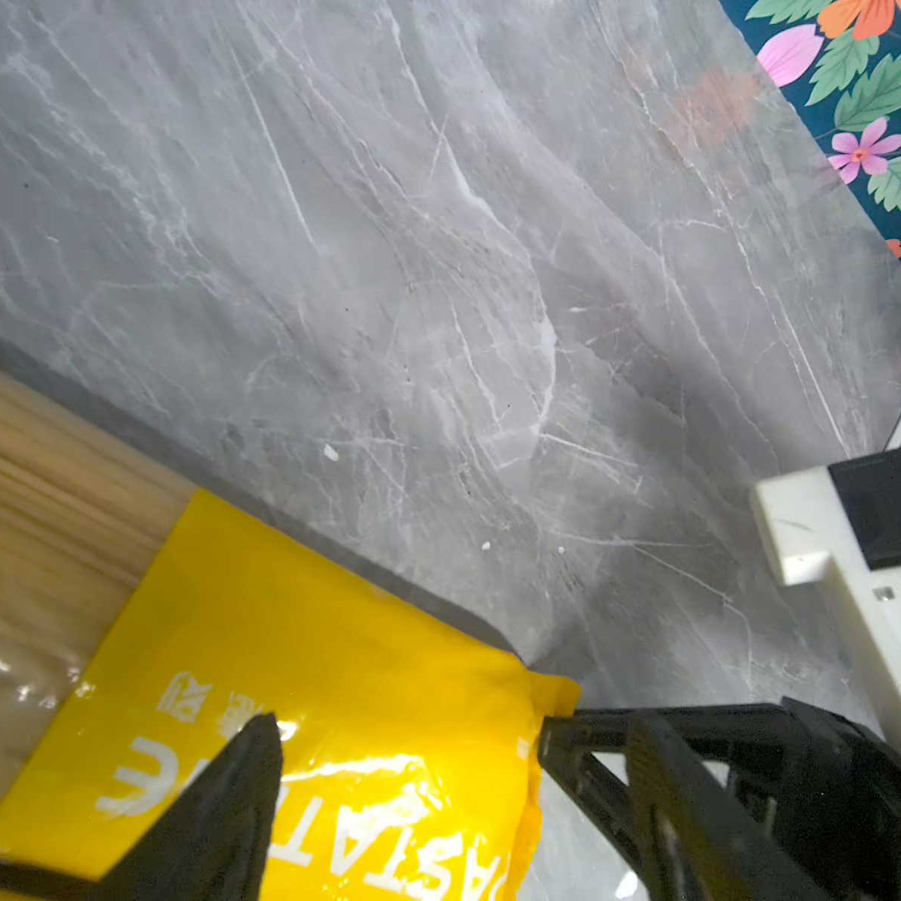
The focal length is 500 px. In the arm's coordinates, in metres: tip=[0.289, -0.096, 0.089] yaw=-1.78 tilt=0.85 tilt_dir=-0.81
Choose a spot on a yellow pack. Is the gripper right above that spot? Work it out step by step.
Yellow pack: pixel (251, 630)
Spot straight below the gripper: (352, 692)
Offset right in the picture ≈ -0.026 m
Offset up in the picture ≈ 0.016 m
Picture right, in the arm's axes = (cos(yaw), sin(yaw)) = (cos(-1.78), sin(-1.78)) = (-0.208, -0.978)
Picture up, in the arm's axes = (-sin(yaw), cos(yaw)) = (0.978, -0.208)
Move = offset right · picture right + offset up · picture up = -0.026 · (-0.208, -0.978) + 0.016 · (0.978, -0.208) = (0.021, 0.022) m
Goal = tip + move = (0.289, -0.096) + (0.021, 0.022) = (0.310, -0.074) m
Length of the move = √(0.021² + 0.022²) = 0.030 m
Lined up (within 0.02 m)? 0.030 ≥ 0.02, so no
